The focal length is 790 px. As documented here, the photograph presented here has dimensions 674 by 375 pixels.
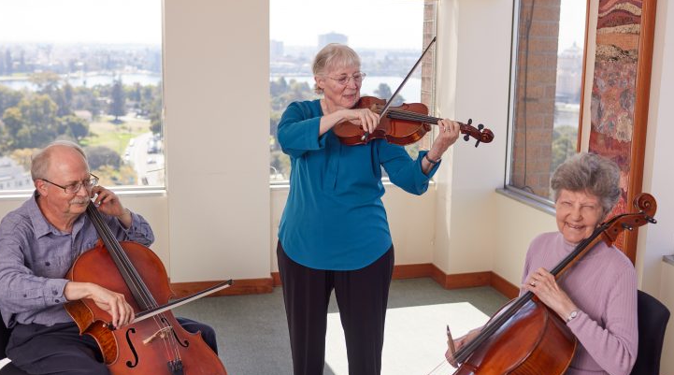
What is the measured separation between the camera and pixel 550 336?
1.98 m

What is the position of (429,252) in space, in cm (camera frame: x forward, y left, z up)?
(507, -60, -42)

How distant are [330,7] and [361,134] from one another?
2.34m

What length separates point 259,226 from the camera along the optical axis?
4.69 meters

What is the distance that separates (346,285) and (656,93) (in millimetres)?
1490

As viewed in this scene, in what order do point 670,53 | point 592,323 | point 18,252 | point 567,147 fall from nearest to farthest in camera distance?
1. point 592,323
2. point 18,252
3. point 670,53
4. point 567,147

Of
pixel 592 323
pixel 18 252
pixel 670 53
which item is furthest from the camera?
pixel 670 53

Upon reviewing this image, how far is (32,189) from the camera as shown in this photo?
467cm

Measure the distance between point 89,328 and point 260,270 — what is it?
2490 millimetres

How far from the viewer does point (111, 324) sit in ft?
7.37

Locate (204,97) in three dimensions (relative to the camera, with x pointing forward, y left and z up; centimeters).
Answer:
(447, 74, 50)

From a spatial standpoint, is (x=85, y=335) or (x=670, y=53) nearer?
(x=85, y=335)

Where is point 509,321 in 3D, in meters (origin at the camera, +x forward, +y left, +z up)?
(2.08, -0.46, -0.36)

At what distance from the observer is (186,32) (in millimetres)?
4399

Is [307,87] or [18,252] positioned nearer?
[18,252]

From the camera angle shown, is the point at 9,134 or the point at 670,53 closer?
the point at 670,53

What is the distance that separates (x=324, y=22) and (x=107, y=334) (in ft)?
9.80

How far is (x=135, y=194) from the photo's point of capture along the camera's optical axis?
459 cm

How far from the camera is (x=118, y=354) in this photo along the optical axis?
2240 millimetres

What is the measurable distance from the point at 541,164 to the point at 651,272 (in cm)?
136

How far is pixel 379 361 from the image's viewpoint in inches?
115

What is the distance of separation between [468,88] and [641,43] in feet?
5.03

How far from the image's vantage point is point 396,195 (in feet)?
16.3
